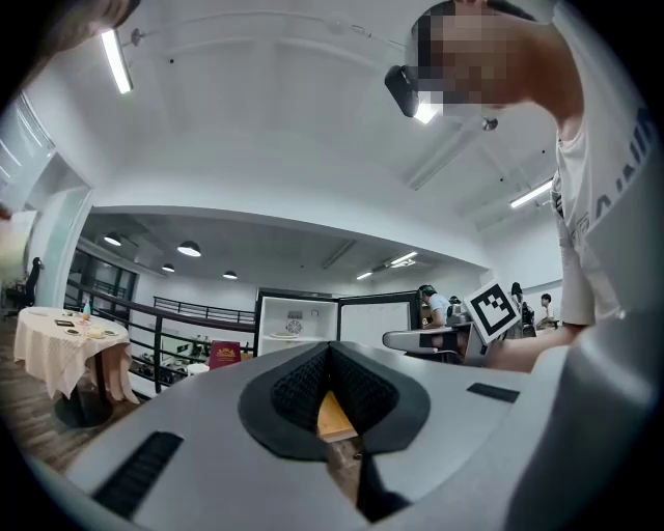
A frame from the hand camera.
Input: Compute the depth of pixel [438, 226] in camera coordinates. Answer in meters.
Output: Approximately 2.61 metres.
Input: Distance, pixel [382, 276] to pixel [358, 175] (meters)?
Output: Approximately 4.29 metres.
Input: Length of the straight line joining pixel [438, 226] and pixel [368, 148] (meters)?
Output: Approximately 1.91 metres.
